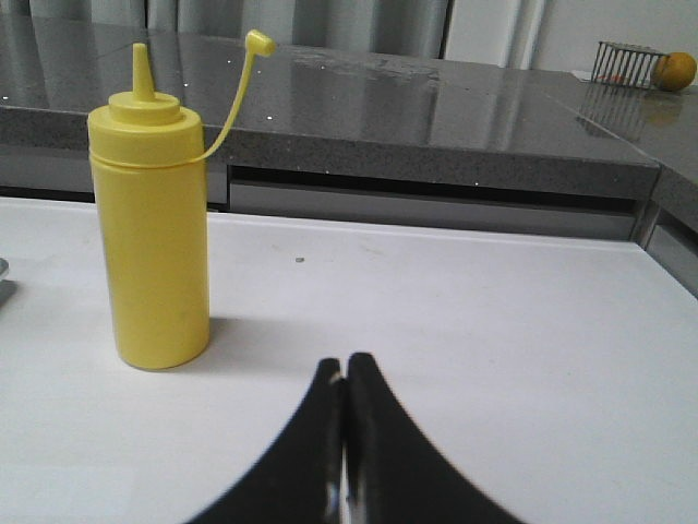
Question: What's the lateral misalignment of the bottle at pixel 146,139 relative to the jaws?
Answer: 110 mm left

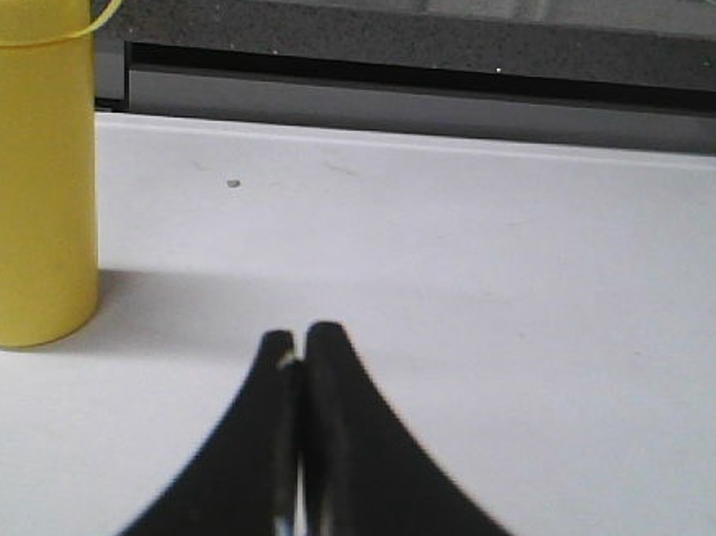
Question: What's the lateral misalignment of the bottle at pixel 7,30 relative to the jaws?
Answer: 110 mm left

